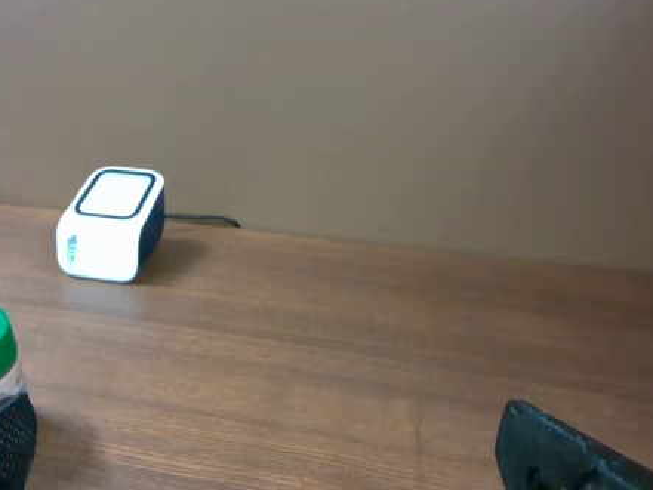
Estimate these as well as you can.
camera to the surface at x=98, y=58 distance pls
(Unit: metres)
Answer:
~0.551 m
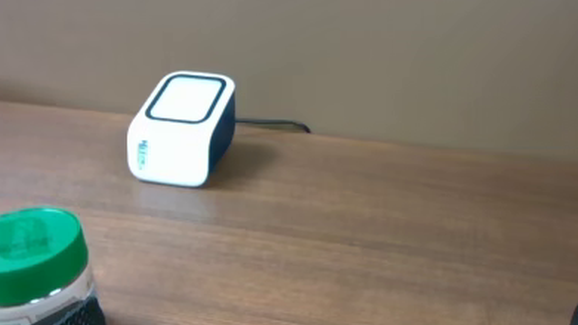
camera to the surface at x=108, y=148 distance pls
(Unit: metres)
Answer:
~0.603 m
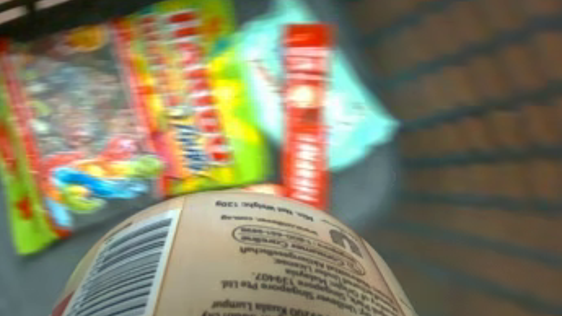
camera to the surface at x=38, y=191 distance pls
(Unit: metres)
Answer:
~0.317 m
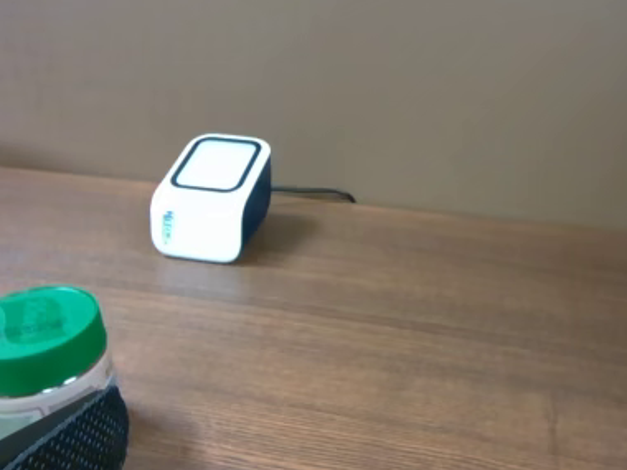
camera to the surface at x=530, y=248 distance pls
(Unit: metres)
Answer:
~0.541 m
